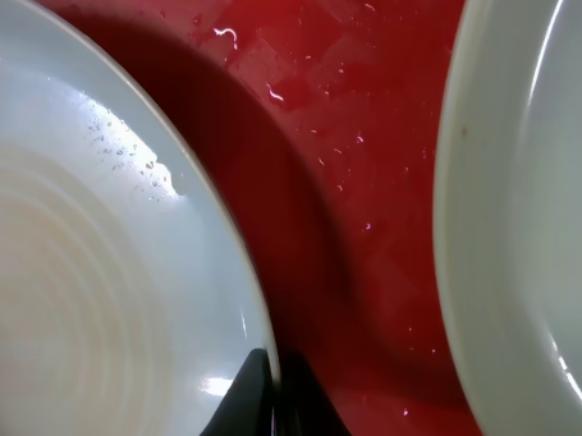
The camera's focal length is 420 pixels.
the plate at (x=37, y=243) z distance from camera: 0.108 m
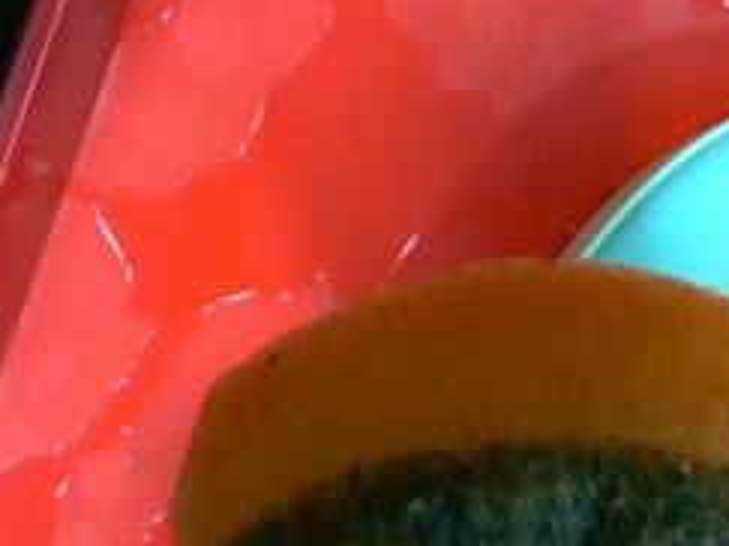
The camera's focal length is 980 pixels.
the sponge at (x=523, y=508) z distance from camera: 0.066 m
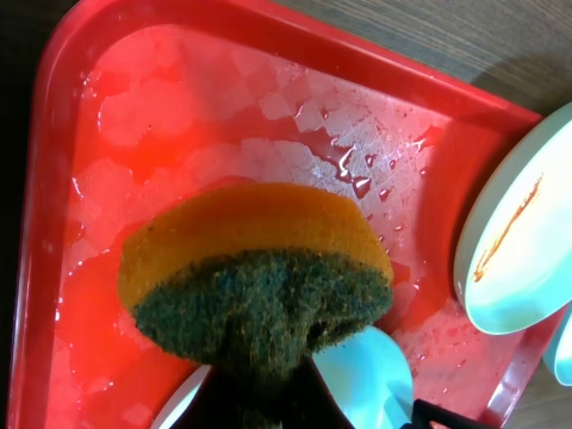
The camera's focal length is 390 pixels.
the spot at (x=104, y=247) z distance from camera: 0.151 m
